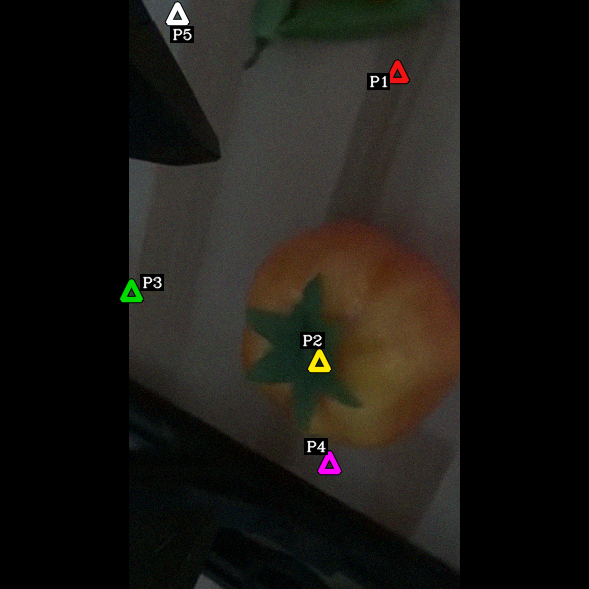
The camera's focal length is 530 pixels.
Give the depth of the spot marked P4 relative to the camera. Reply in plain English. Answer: About 0.256 metres from the camera.
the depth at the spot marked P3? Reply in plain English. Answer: About 0.283 metres.
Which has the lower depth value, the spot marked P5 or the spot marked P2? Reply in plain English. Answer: The spot marked P2, it seems.
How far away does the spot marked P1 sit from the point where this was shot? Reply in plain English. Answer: Roughly 0.197 metres.
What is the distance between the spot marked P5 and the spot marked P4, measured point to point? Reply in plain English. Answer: 0.218 metres or so.
